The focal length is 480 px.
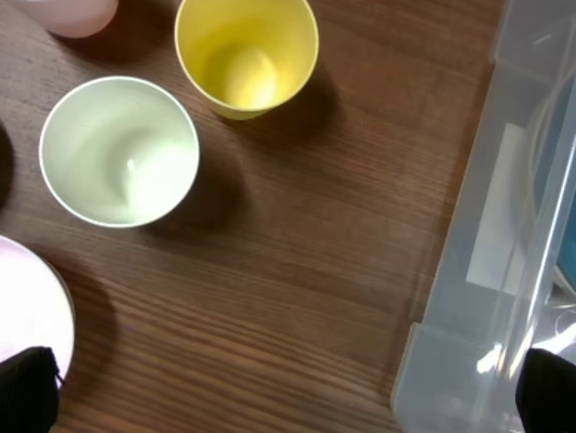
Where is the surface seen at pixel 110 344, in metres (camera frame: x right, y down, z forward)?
(-0.118, 0.085, 0.321)

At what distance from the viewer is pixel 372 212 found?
34.7cm

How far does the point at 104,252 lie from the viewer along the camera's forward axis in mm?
320

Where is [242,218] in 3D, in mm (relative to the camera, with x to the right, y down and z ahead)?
(-32, 1, 334)

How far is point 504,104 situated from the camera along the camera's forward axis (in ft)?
1.18

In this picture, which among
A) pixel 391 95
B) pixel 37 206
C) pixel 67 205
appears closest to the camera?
pixel 67 205

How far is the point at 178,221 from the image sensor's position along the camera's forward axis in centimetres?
32.7

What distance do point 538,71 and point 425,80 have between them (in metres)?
0.09

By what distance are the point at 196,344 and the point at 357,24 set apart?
0.25 m

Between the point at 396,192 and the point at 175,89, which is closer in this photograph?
the point at 175,89

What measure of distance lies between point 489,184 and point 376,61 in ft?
0.41

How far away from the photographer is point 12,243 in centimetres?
26.8

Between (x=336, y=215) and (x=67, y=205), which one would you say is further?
(x=336, y=215)

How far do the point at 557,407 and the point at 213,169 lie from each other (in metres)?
0.27

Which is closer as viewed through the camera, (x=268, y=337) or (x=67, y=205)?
(x=67, y=205)

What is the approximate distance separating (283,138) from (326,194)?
0.05 metres

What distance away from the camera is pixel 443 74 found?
1.165ft

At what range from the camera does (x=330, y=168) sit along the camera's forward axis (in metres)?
0.34

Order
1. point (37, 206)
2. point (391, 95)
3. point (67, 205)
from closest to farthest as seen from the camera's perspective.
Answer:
point (67, 205) < point (37, 206) < point (391, 95)

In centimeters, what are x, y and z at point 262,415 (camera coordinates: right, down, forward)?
(-1.7, 13.8, 33.7)

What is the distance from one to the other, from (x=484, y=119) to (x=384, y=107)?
0.08m

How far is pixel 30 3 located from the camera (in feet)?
0.78

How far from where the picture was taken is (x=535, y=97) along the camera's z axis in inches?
14.30
